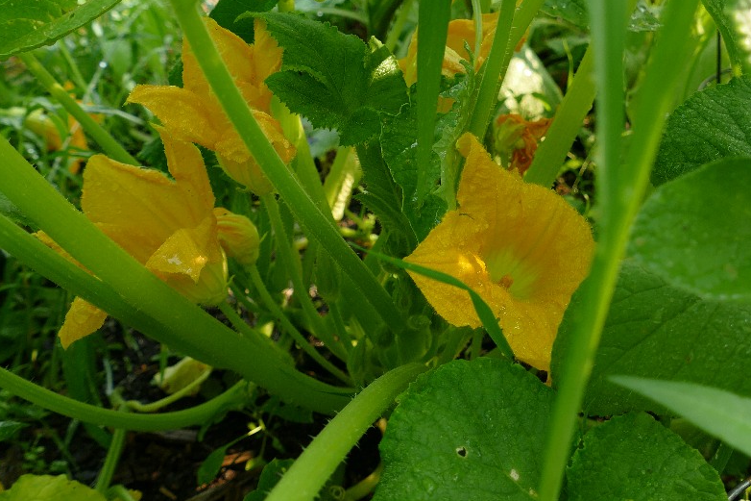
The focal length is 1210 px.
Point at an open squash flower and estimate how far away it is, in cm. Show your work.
Position in the image: (505, 254)
Edge pixels: (461, 139), (549, 367)
Apparent size = sqrt((549 - 461)^2 + (367 - 139)^2) = 244 px
Physical size: about 14.3 cm
Depth = focal length * physical size / apparent size = 1210 * 14.3 / 244 = 70.9 cm
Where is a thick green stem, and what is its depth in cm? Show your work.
Position in the image: (287, 181)
Edge pixels: (178, 2), (393, 331)
Apparent size = sqrt((393 - 178)^2 + (331 - 2)^2) = 393 px
Physical size: about 20.2 cm
Depth = focal length * physical size / apparent size = 1210 * 20.2 / 393 = 62.2 cm
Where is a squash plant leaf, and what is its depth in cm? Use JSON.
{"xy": [685, 341], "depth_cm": 60.3}
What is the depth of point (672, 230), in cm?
49.2
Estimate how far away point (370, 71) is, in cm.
73.6
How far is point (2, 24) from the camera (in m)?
0.68
